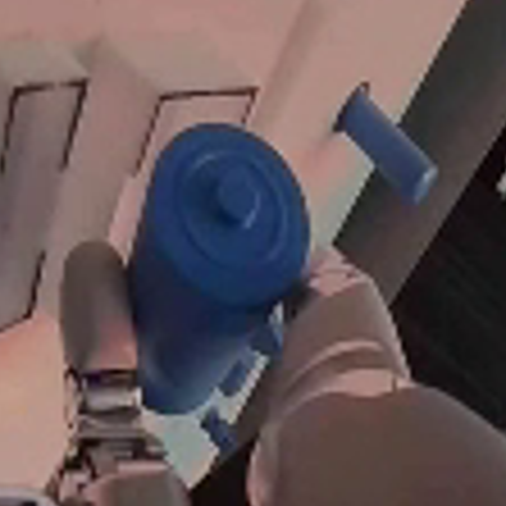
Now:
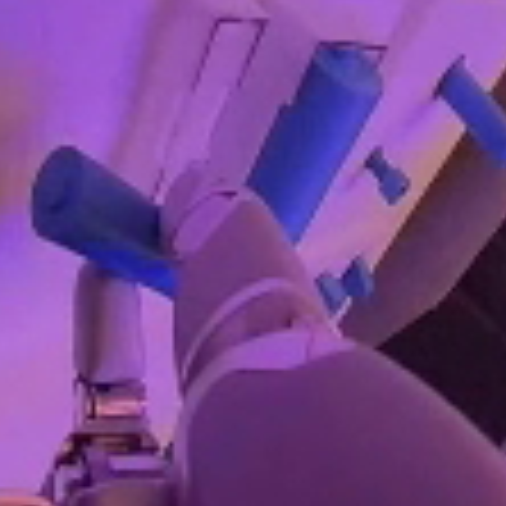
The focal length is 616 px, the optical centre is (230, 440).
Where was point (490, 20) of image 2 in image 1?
[395, 40]
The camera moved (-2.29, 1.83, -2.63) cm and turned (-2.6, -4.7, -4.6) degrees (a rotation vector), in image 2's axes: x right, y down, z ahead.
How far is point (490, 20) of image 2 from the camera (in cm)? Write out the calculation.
Same point in image 1: (395, 40)
Lens distortion: too large to triangulate
Depth by eye ≈ 25.5 cm
